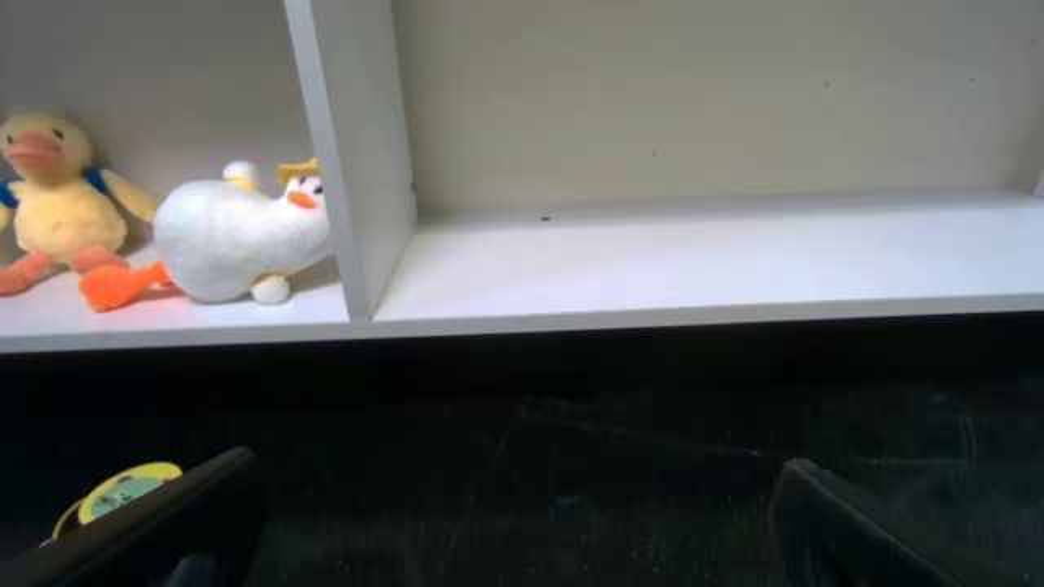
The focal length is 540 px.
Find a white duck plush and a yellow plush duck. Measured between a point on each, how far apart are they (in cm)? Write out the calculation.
White duck plush: at (237, 237), depth: about 31.6 cm
Yellow plush duck: at (70, 225), depth: about 38.2 cm
Offset in the image plane: about 15.6 cm
Depth offset = 38.2 - 31.6 = 6.6 cm
Distance = sqrt(offset in the image plane^2 + depth offset^2) = sqrt(15.6^2 + 6.6^2) = 16.9 cm
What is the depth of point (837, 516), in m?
0.079
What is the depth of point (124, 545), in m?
0.066
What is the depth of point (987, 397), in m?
0.358
